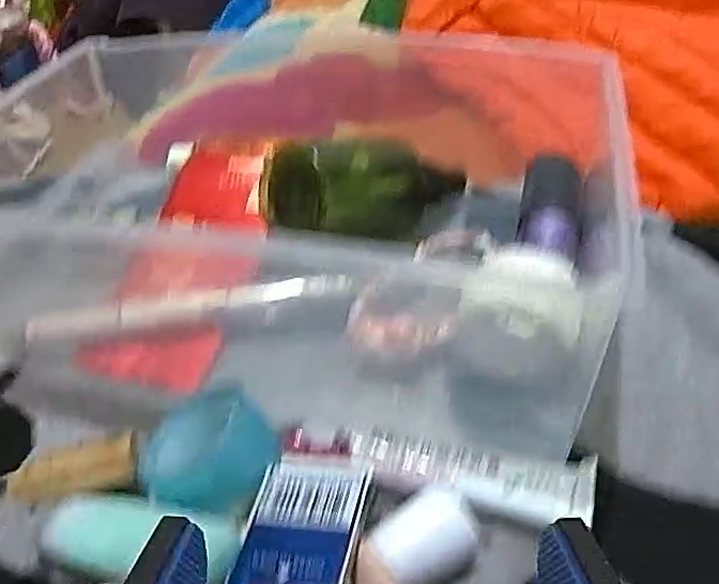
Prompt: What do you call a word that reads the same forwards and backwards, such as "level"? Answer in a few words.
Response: A palindrome

Prompt: Along the viewing direction, how far away is pixel [173, 159], in centimeters? Reply in plain English.
Response: I'd estimate 32 centimetres.

Prompt: Assess if the point near [657, 65] is at a larger distance from the camera than the point near [209, 445]. True or false?
Response: true

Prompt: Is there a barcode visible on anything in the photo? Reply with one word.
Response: Yes

Prompt: I wonder if the white tube near [475, 477] is further away from the camera than the blue box near [299, 557]. True or false?
Response: true

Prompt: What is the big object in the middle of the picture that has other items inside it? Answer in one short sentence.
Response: It is a clear plastic bin.

Prompt: Which of the two, pixel [547, 294] or pixel [561, 98], is further from the camera? Reply in plain English.
Response: Pixel [561, 98] is more distant.

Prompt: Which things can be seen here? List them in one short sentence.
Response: There is a clear bin holding a red package, a dark green object, a purple item with a black top and a white-lidded jar, with a teal rounded object, a mint-green object, a blue and white box, a white cylinder and a long pale carton in front, and bright orange fabric behind.

